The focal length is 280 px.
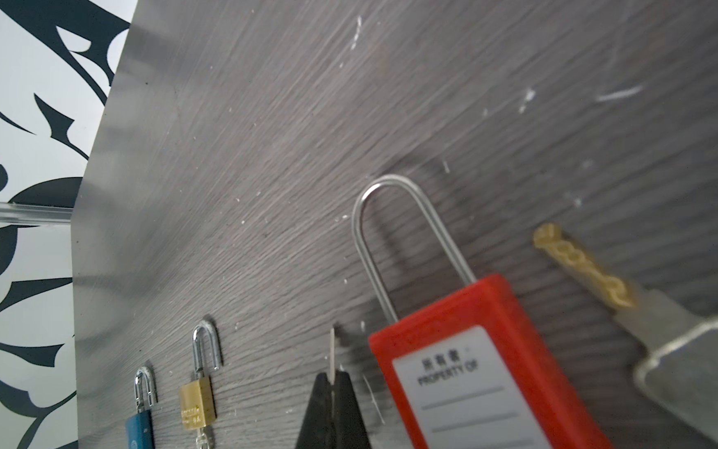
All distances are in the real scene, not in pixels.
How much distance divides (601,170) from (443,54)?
2.20 inches

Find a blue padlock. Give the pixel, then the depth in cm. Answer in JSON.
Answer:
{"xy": [140, 436], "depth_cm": 22.8}

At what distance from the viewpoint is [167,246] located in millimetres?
231

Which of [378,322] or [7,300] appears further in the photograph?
[7,300]

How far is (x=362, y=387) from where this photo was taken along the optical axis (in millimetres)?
107

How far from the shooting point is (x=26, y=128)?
43.4 cm

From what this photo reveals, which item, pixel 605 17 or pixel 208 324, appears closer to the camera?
pixel 605 17

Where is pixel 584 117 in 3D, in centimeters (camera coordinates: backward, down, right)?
(-7.4, -2.5, 5.5)

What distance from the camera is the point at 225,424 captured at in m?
0.164

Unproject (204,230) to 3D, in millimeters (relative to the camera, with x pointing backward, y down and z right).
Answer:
(-191, 4, -113)

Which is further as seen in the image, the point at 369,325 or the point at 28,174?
the point at 28,174

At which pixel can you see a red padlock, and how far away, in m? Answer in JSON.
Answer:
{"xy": [484, 388], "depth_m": 0.065}

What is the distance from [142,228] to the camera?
0.277 metres

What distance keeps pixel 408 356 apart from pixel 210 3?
26.0 centimetres

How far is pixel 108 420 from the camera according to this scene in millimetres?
336

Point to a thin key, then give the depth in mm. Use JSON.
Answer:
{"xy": [332, 352], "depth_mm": 113}

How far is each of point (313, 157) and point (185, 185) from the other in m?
0.148

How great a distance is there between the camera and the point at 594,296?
0.071 m

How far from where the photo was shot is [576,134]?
0.247 ft

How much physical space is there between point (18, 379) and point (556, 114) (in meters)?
0.897

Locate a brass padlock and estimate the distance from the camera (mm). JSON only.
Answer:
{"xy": [197, 401], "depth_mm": 169}
